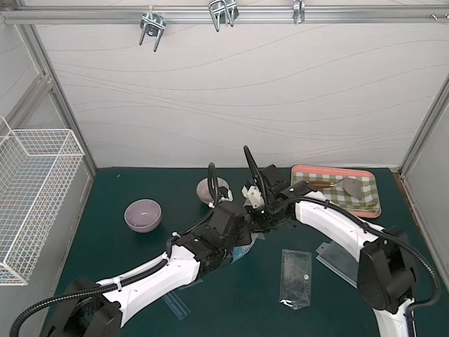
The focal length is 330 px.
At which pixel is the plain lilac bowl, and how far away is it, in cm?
(143, 215), 107.5 cm
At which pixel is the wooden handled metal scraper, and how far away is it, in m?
(352, 186), 1.175 m
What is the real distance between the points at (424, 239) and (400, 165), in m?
0.334
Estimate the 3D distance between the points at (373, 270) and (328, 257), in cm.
47.9
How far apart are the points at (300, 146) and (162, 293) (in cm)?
82.4
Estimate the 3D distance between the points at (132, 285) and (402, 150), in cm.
110.4
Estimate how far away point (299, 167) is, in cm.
123.6
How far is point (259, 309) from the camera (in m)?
0.905
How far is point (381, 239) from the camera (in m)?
0.573
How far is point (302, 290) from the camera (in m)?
0.935
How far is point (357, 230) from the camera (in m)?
0.588
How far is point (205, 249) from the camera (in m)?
0.628
